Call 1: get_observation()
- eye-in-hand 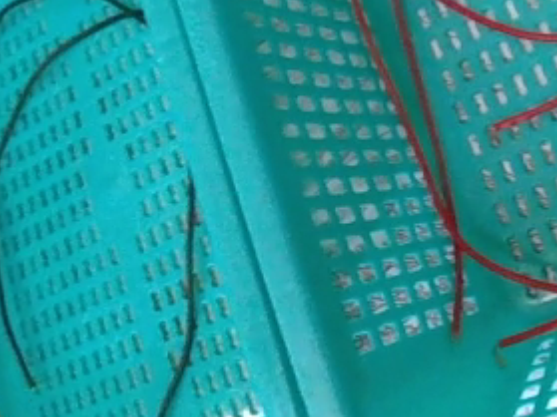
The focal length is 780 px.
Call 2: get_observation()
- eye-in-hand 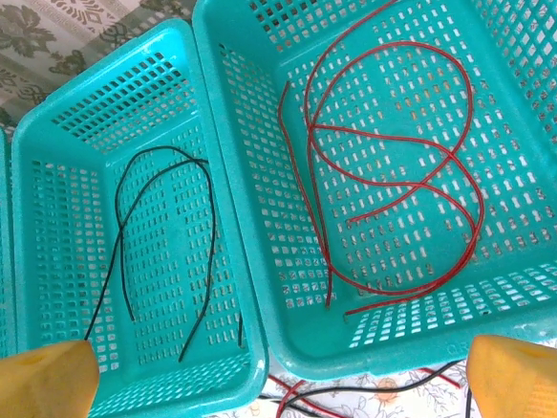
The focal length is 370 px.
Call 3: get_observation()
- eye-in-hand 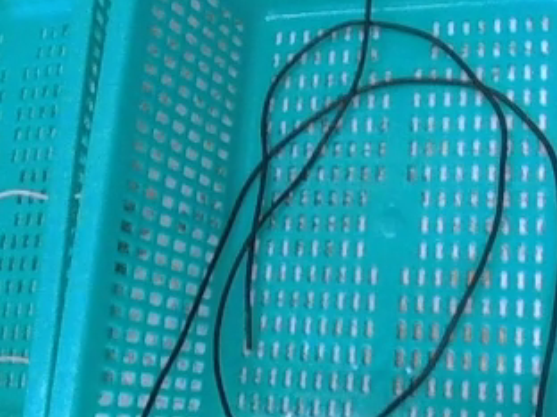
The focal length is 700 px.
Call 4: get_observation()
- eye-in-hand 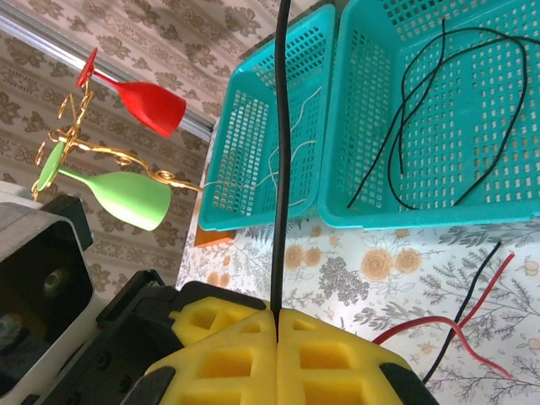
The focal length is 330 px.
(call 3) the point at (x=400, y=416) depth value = 0.363 m
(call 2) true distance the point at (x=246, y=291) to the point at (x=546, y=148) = 0.259 m
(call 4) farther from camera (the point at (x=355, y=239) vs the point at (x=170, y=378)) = The point at (x=355, y=239)
